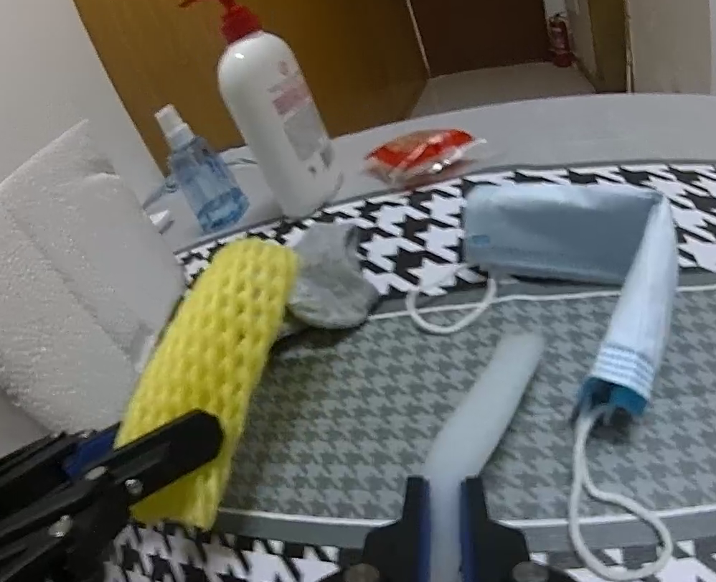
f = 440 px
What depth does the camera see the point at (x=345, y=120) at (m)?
1.83
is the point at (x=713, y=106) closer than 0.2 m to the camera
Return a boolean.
False
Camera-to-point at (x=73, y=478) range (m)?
0.13
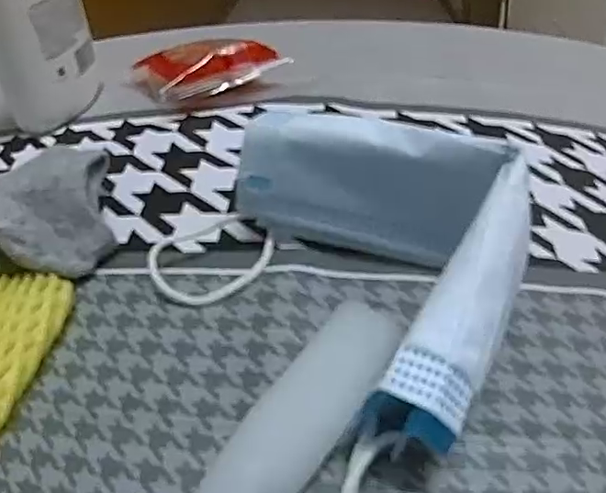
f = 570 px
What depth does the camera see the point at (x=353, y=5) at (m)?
3.04
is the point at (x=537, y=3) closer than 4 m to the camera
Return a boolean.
True
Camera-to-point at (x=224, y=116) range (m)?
0.28
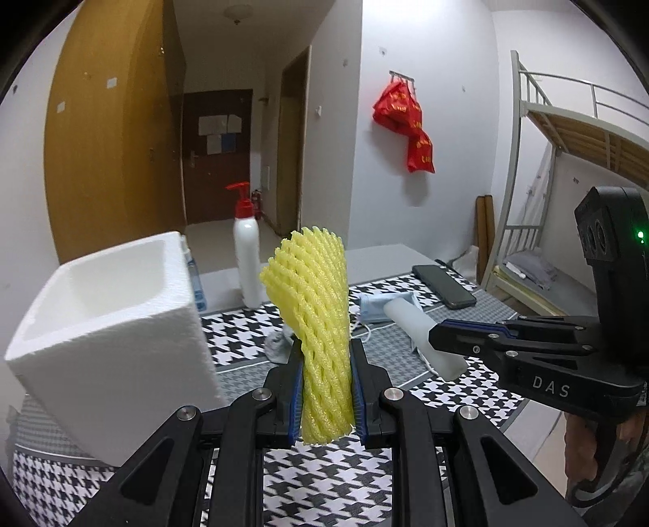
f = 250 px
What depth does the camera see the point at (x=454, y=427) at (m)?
0.06
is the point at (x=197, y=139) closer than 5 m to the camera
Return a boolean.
True
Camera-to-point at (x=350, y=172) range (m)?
1.34
